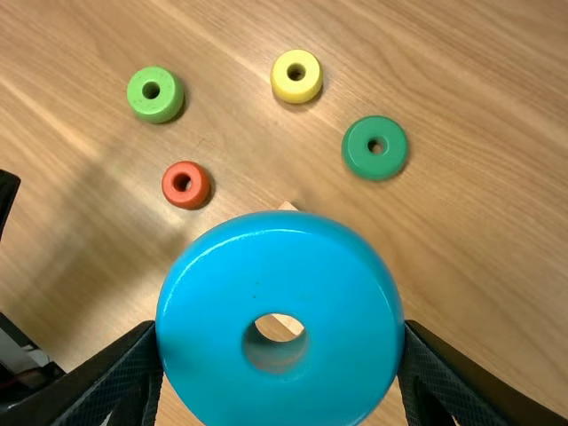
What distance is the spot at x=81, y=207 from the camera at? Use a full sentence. The camera's distance to the spot at x=81, y=207 comes out to 34.0 cm.
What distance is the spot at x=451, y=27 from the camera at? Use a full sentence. The camera's distance to the spot at x=451, y=27 comes out to 32.6 cm.
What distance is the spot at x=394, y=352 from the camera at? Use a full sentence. The camera's distance to the spot at x=394, y=352 comes out to 8.1 cm.
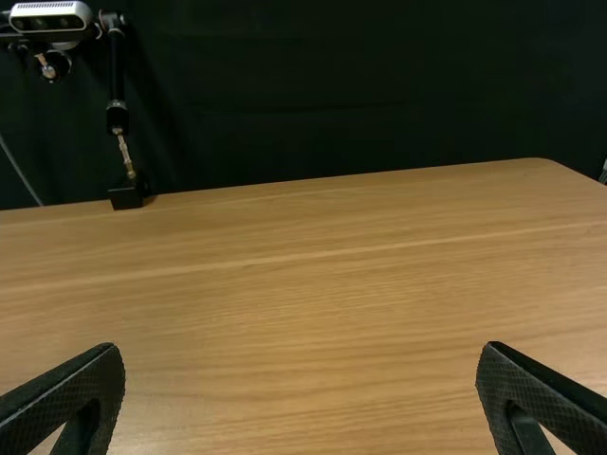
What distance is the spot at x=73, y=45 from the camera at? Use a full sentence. The camera's distance to the spot at x=73, y=45 comes out to 45.1 cm.
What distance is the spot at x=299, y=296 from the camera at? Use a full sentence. The camera's distance to the spot at x=299, y=296 comes out to 36.3 cm.
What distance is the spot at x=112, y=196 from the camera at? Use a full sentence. The camera's distance to the spot at x=112, y=196 comes out to 57.0 cm.
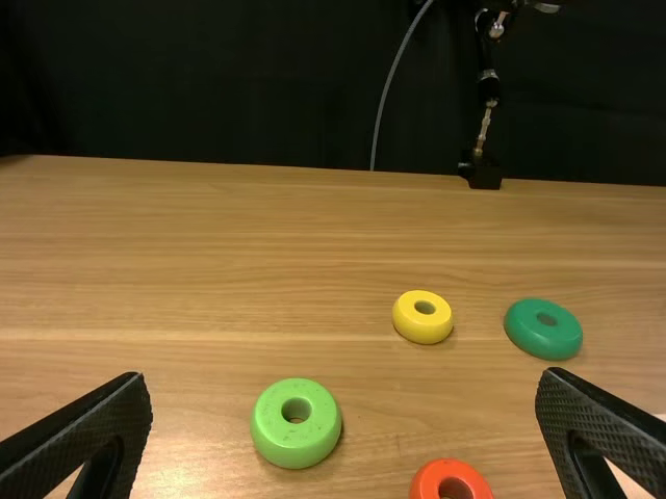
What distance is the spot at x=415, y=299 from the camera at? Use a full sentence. The camera's distance to the spot at x=415, y=299 comes out to 33.1 cm.
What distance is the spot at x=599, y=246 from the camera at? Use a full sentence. The camera's distance to the spot at x=599, y=246 comes out to 47.5 cm.
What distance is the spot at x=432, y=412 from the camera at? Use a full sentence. The camera's distance to the spot at x=432, y=412 comes out to 26.5 cm.
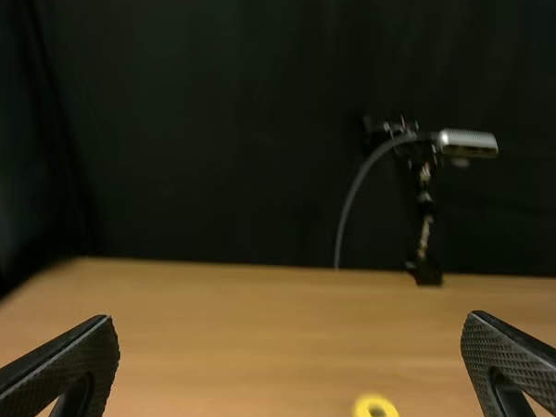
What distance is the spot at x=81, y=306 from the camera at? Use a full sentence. The camera's distance to the spot at x=81, y=306 comes out to 55.8 cm.
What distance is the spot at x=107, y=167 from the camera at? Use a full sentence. The camera's distance to the spot at x=107, y=167 comes out to 72.5 cm.
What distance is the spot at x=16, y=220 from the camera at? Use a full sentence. The camera's distance to the spot at x=16, y=220 comes out to 62.2 cm.
